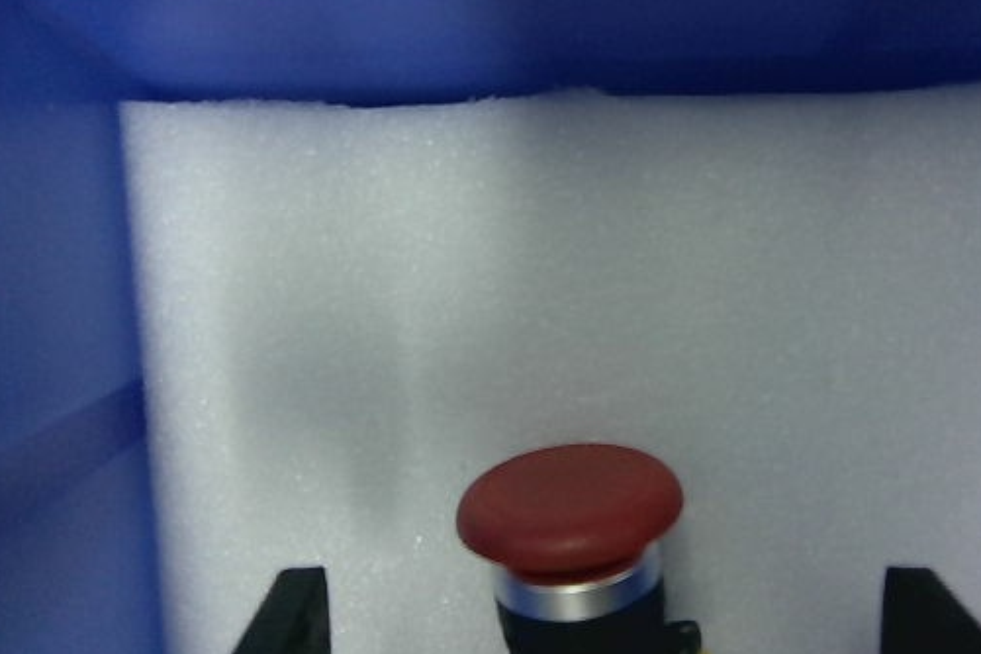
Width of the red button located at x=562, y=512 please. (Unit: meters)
0.04 m
